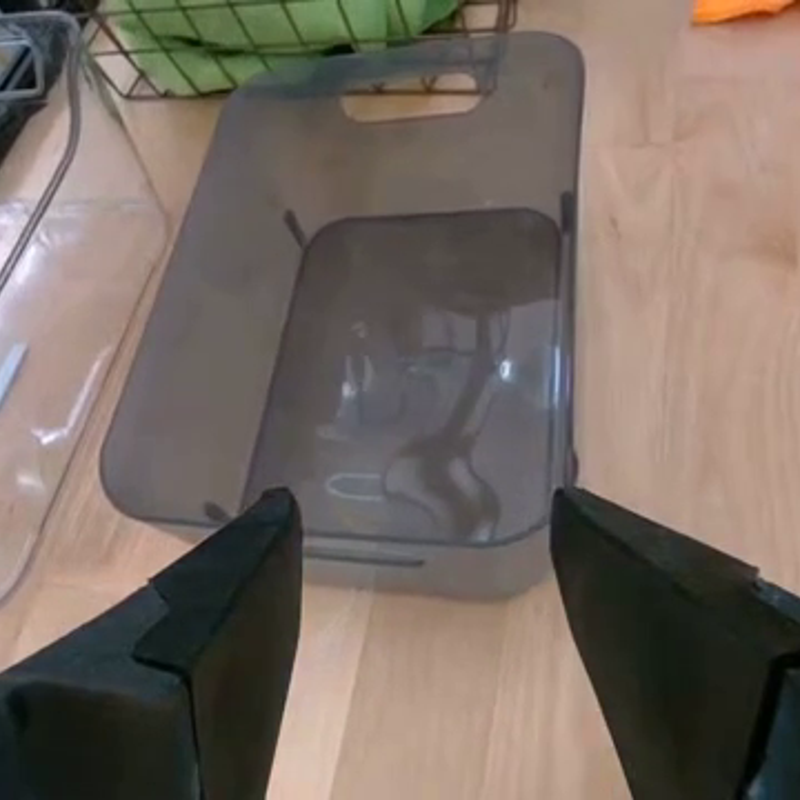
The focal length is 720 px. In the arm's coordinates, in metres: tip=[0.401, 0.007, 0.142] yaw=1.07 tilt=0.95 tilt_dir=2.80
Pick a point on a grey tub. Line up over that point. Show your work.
Grey tub: pixel (374, 334)
Spot straight below the gripper: (491, 716)
Error right in the image ≈ -0.035 m
Error up in the image ≈ 0.156 m
Image right, in the arm's axes = (cos(yaw), sin(yaw)) = (cos(1.07), sin(1.07)) = (0.480, 0.877)
Image up, in the arm's axes = (-sin(yaw), cos(yaw)) = (-0.877, 0.480)
Move = error right * image right + error up * image up = -0.035 * (0.480, 0.877) + 0.156 * (-0.877, 0.480) = (-0.154, 0.044) m
Target = tip + move = (0.401, 0.007) + (-0.154, 0.044) = (0.247, 0.051) m
Distance to move = sqrt((-0.154)^2 + 0.044^2) = 0.160 m
Already lined up (within 0.02 m)? 0.160 >= 0.02, so no
